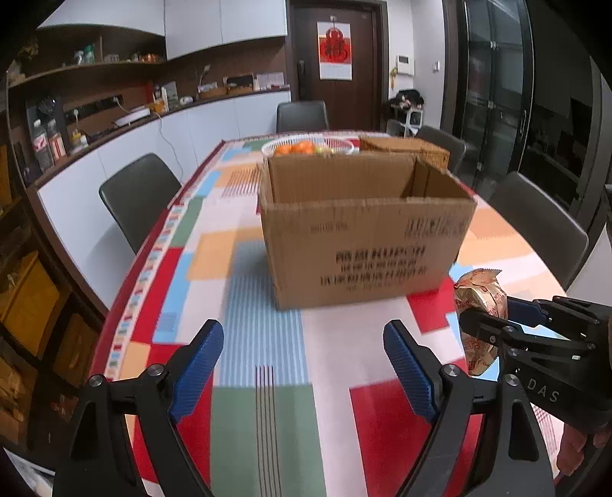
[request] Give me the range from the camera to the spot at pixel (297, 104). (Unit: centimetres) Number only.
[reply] 146.8
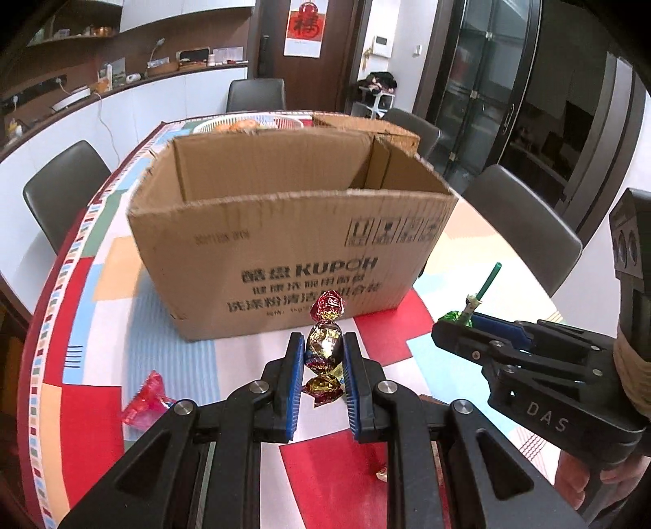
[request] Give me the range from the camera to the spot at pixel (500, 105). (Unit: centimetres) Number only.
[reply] 91.8
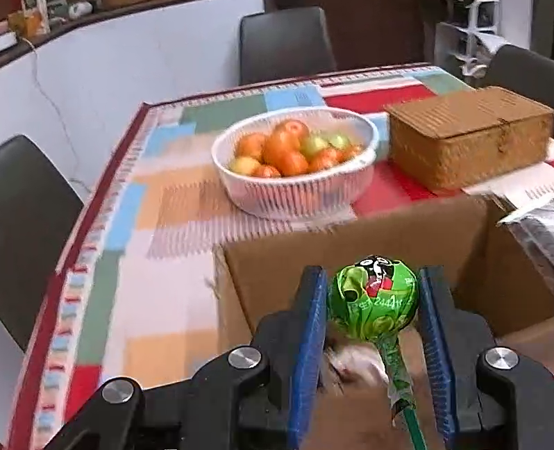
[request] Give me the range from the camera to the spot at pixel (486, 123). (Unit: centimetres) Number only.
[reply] 55.4
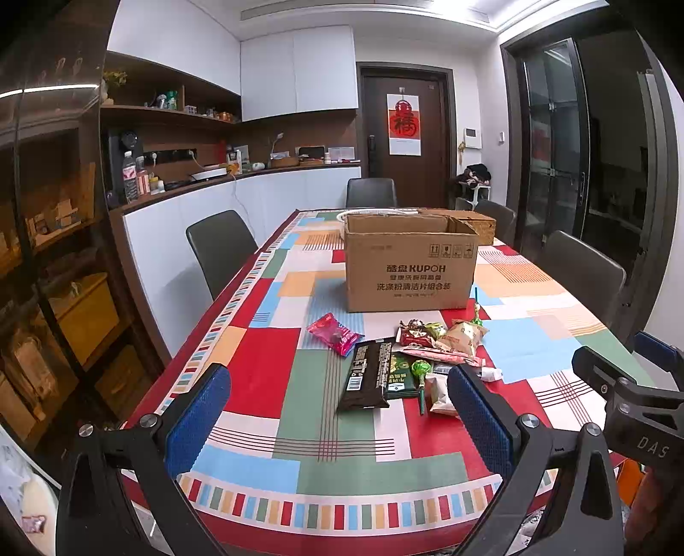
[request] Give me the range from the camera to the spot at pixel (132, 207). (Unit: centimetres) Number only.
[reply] 73.9
